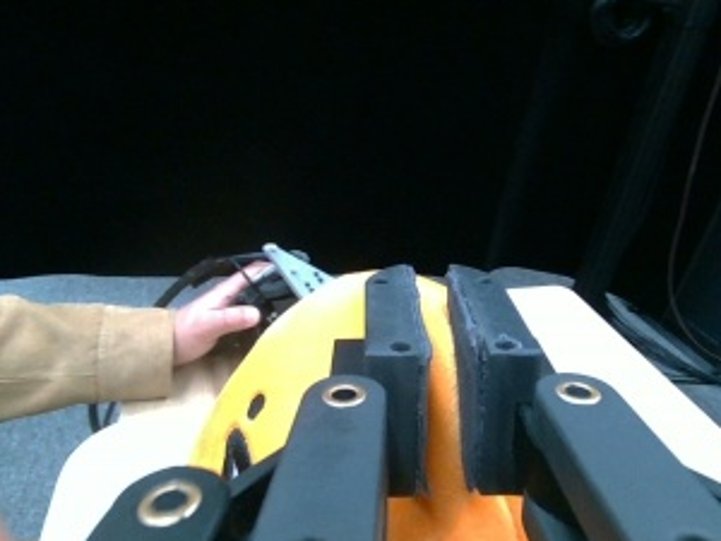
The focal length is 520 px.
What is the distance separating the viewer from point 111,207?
55.99 inches

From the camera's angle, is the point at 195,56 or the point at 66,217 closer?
the point at 195,56

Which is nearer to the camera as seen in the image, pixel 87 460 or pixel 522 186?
pixel 87 460

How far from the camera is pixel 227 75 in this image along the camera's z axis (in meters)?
1.32

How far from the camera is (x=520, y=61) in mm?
1485

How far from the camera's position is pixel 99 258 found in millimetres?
1488

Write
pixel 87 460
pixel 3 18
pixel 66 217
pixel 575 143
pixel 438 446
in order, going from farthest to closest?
1. pixel 575 143
2. pixel 66 217
3. pixel 3 18
4. pixel 87 460
5. pixel 438 446

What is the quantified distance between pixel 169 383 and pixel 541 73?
143.1cm

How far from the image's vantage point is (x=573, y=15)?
1.46 meters

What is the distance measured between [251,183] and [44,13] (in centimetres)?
59.1

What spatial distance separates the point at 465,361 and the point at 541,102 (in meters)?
1.67

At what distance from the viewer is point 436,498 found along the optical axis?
0.08m

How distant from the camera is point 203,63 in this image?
129.3cm

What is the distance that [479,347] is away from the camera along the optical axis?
0.259ft

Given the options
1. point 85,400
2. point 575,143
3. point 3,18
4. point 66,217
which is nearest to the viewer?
point 85,400

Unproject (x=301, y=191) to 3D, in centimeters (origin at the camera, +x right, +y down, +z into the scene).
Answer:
(-16.8, -23.1, 152.9)

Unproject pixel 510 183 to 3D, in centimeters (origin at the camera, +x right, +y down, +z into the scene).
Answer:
(49.6, -28.5, 169.8)

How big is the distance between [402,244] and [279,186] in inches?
17.91

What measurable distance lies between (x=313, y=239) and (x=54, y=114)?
73.7 centimetres

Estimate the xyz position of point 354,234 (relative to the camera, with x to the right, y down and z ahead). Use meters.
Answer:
(-0.016, -0.114, 1.654)

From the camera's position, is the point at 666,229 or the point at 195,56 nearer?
the point at 195,56

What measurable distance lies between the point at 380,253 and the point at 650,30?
1.05 m

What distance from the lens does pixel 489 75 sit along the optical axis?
1.49 meters
